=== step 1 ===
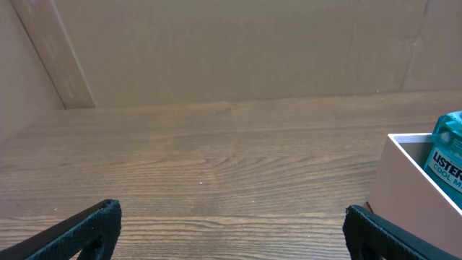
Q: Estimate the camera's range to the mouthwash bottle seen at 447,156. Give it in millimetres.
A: Approximately 218 mm.
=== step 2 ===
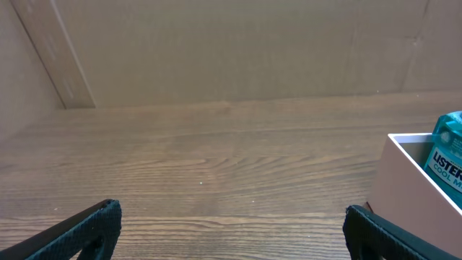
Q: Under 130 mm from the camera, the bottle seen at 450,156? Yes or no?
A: No.
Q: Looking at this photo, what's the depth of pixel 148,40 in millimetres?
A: Maybe 539 mm.
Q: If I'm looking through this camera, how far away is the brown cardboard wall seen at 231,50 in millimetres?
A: 544 mm or so.
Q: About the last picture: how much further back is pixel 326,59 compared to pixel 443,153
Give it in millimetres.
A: About 325 mm further away.
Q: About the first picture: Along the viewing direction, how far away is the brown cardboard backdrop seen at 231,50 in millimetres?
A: Maybe 544 mm.
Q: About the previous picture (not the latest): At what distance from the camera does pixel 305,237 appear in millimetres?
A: 264 mm.
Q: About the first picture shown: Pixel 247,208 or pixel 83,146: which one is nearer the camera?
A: Pixel 247,208 is closer.
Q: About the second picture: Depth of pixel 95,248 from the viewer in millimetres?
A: That's 82 mm.
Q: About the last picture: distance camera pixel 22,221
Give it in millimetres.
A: It's about 315 mm away.
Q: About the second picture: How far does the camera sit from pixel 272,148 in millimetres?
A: Estimated at 417 mm.
